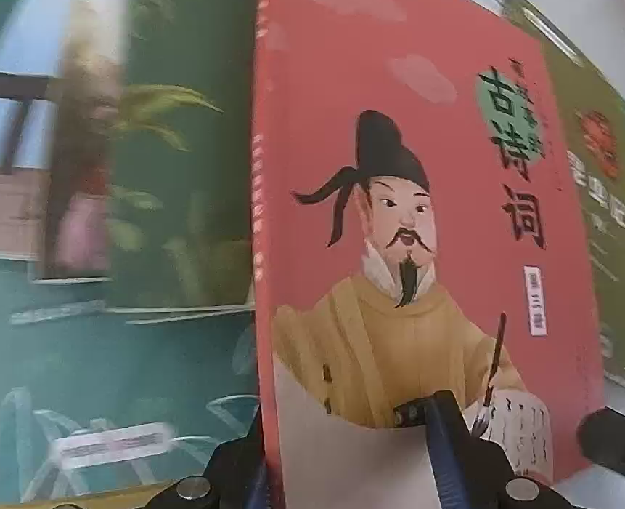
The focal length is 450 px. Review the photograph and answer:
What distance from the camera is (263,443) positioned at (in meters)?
0.093

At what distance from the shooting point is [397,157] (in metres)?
0.132

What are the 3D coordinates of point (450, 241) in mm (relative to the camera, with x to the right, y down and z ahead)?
(43, -5, 136)

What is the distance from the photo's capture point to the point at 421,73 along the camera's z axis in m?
0.147

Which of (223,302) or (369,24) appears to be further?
(369,24)

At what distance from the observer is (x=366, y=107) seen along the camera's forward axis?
0.130 m

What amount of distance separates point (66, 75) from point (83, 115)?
0.020m

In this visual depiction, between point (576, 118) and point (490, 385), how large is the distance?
0.586 ft

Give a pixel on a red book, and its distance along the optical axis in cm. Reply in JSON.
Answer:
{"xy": [419, 211], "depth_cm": 13.2}

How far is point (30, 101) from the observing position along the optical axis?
11.7cm

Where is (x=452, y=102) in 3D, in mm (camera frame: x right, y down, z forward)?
(50, -56, 152)

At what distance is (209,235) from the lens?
11.5cm

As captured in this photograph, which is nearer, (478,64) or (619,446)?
(619,446)

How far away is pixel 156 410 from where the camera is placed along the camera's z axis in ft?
0.380

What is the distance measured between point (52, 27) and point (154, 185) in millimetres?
83

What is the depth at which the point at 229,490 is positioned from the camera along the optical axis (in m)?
0.076

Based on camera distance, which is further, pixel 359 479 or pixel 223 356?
pixel 223 356

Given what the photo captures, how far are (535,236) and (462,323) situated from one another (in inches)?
2.30
